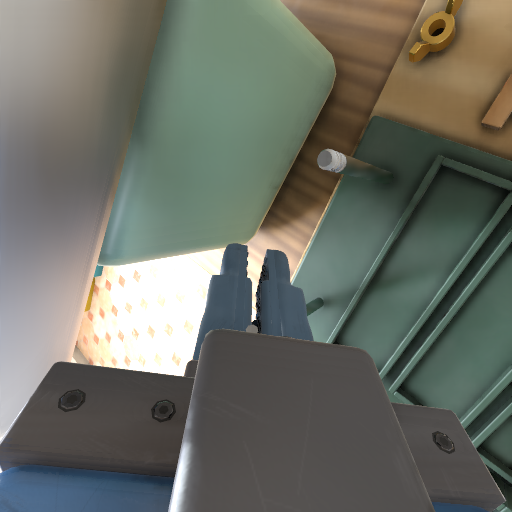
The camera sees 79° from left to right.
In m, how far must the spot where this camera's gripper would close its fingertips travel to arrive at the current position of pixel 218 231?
0.081

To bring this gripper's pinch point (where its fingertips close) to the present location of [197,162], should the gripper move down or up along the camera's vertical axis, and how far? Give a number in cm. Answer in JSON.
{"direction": "up", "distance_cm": 5.9}

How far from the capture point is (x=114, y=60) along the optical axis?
66mm

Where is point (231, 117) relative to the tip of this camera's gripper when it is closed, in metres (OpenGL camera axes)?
(-0.011, 0.083, -0.012)

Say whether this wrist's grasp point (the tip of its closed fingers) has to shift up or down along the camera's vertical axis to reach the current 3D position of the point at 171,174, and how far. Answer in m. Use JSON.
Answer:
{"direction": "up", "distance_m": 0.050}

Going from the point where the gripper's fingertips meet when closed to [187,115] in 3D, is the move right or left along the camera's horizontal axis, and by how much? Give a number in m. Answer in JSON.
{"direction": "left", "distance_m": 0.031}

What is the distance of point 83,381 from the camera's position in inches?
2.55

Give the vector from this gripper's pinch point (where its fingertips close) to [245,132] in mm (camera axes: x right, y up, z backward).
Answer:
(-4, 81, -27)

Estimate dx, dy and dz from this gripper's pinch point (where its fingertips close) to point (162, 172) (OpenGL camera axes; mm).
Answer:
(-46, 50, -1)

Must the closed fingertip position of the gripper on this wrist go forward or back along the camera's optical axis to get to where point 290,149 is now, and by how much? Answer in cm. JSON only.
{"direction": "forward", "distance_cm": 7.5}

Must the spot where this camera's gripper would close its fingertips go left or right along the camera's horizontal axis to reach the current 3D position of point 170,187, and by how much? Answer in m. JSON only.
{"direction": "left", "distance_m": 0.045}

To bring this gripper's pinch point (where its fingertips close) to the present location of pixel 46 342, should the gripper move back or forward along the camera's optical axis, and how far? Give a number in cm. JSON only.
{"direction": "back", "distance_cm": 5.6}

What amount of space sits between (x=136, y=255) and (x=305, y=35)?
0.531 ft

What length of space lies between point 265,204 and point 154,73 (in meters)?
0.141

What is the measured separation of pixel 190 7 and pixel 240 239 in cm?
16.6

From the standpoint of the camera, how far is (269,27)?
15.2cm

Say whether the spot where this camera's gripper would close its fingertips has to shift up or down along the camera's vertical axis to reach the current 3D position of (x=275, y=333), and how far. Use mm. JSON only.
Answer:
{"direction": "down", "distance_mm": 18}

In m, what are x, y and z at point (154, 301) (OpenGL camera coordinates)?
(-0.603, -0.270, -1.845)

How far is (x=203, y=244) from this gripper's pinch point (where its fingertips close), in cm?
8.0

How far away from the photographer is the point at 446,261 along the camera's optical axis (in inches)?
7.57
